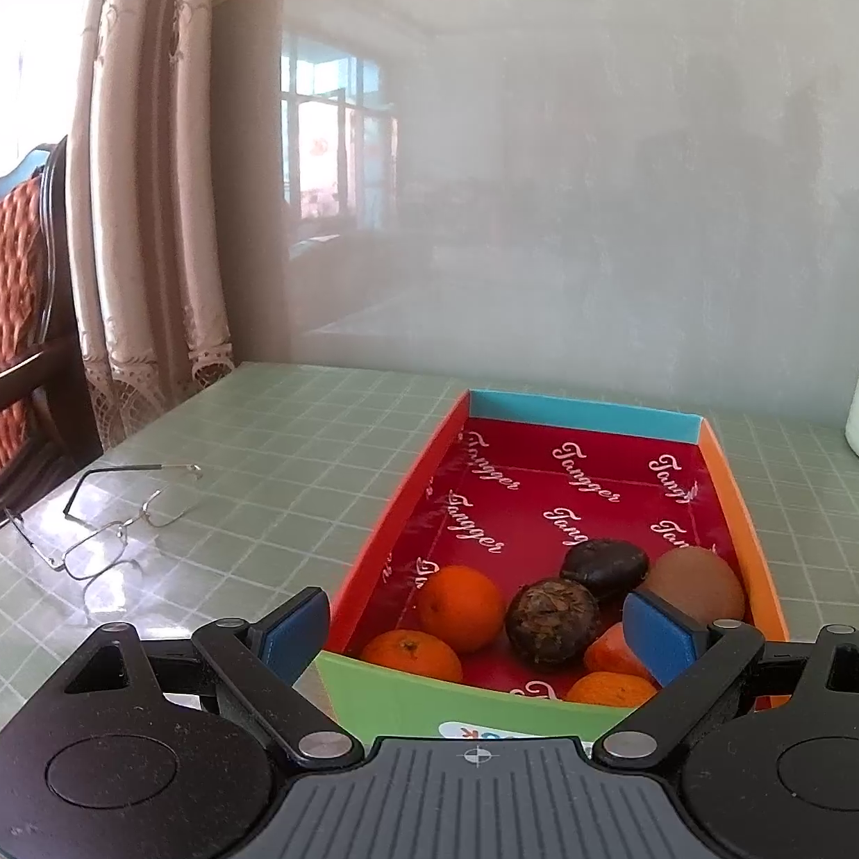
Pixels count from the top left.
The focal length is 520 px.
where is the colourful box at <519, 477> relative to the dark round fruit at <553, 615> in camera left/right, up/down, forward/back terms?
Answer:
0.004 m to the left, 0.057 m up, 0.150 m forward.
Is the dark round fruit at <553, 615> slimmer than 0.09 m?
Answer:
Yes.
